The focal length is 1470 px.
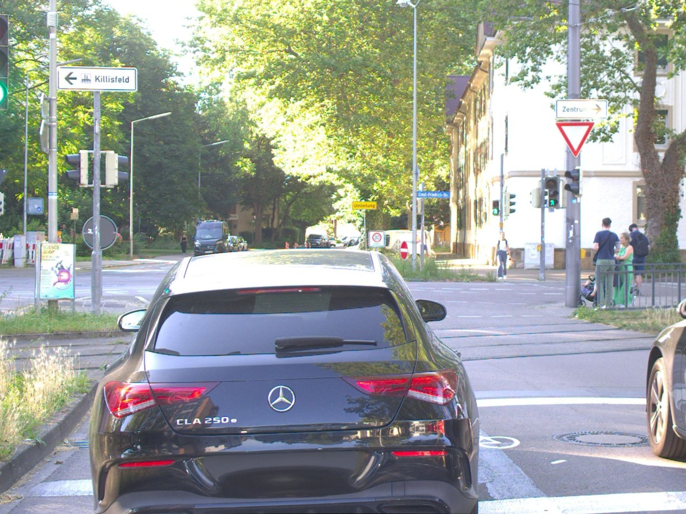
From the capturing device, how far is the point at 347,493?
5.92 meters

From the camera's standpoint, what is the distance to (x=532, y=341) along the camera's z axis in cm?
2141

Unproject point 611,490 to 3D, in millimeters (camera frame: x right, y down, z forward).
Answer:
(1564, 1353, 8580)

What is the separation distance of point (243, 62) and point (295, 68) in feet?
24.3

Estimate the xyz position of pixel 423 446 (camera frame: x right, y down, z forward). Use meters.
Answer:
(0.32, 0.76, 5.93)

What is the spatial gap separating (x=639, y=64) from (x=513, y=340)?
92.2 ft

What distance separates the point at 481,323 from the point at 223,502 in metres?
19.8

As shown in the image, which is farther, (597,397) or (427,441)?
(597,397)

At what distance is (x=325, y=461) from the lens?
5.93 meters

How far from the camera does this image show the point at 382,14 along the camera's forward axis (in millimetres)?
70029

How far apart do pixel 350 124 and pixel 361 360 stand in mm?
58186

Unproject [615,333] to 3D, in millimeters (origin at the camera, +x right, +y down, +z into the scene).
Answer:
(4283, 1197, 23063)

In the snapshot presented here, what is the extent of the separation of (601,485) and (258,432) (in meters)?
3.43

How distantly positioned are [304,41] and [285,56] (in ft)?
28.8

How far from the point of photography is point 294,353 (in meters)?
5.96

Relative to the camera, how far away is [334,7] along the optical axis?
6037 cm

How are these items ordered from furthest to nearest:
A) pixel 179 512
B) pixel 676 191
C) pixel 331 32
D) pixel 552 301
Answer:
pixel 331 32
pixel 676 191
pixel 552 301
pixel 179 512

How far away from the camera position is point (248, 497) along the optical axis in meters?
5.92

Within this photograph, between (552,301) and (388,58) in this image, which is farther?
(388,58)

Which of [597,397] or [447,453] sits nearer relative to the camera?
[447,453]

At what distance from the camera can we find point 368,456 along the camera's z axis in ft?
19.7

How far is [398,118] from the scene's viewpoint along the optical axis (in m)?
67.0

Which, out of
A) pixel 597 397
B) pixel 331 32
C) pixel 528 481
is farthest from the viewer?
pixel 331 32
